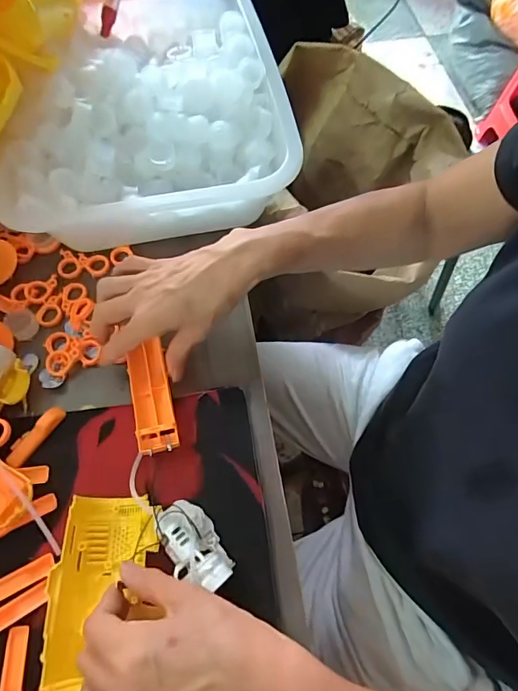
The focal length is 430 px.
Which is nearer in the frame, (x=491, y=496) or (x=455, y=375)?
(x=491, y=496)

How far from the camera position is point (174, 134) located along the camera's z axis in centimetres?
44.2

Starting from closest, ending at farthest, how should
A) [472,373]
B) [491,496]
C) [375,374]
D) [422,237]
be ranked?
[491,496]
[472,373]
[422,237]
[375,374]

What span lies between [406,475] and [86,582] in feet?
0.83

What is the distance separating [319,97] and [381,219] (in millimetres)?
492

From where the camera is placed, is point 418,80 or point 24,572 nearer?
point 24,572

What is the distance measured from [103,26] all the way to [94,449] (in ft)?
1.71

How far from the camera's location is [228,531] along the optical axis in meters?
0.34

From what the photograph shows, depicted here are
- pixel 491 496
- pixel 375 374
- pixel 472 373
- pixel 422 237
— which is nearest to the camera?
pixel 491 496

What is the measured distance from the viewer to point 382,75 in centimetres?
66.0

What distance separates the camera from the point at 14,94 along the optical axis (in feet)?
1.33

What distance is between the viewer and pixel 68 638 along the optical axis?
0.987 ft

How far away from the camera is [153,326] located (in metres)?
0.34

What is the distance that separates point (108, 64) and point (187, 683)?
0.54m

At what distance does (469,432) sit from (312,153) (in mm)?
637

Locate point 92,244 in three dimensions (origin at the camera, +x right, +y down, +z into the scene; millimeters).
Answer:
(-175, -107, 448)

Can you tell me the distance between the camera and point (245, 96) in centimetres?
46.0

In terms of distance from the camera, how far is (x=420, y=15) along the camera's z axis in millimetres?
1696

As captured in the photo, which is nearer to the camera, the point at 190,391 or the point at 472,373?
the point at 472,373

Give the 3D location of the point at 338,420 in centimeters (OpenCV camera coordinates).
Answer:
(9.8, 9.2, 52.1)

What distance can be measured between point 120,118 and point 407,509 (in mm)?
458

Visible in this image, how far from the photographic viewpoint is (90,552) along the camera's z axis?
0.33 metres

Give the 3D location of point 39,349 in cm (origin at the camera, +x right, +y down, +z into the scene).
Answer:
(-22.0, 0.4, 42.6)
